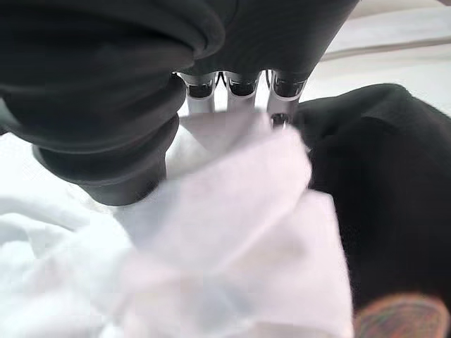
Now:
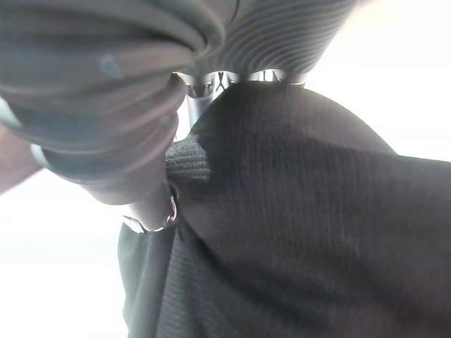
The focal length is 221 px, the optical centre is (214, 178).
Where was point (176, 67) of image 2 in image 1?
on the gripper
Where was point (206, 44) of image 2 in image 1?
on the gripper
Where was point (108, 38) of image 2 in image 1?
on the gripper
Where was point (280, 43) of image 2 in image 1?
on the gripper
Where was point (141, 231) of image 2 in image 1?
out of view
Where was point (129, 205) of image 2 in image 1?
on the gripper
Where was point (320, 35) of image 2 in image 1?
on the gripper
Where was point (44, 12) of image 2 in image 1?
on the gripper
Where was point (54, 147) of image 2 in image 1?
on the gripper
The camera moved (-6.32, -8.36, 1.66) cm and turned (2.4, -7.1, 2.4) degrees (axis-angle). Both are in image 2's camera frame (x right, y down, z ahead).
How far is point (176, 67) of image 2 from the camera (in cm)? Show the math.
Same point in image 1: it moves with the camera, so can't triangulate
Estimated depth: about 4.9 cm
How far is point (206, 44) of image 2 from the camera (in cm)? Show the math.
Same point in image 1: it moves with the camera, so can't triangulate
Estimated depth: about 5.2 cm
